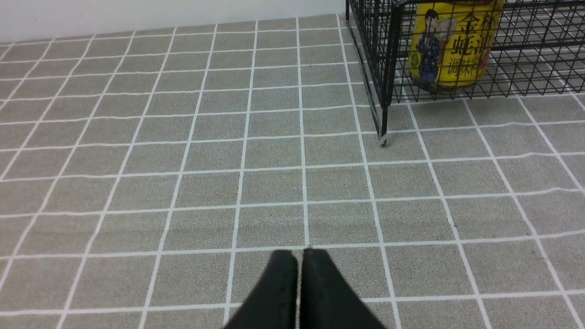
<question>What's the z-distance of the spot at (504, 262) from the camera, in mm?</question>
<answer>About 288 mm</answer>
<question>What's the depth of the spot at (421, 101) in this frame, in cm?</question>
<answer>About 42.9 cm</answer>
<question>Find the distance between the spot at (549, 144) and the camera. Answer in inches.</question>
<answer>About 14.7 in</answer>
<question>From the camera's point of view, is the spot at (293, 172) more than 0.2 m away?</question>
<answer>Yes</answer>
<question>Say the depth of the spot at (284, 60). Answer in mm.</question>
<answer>About 505 mm</answer>
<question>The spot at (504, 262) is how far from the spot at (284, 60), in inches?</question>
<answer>About 12.3 in</answer>
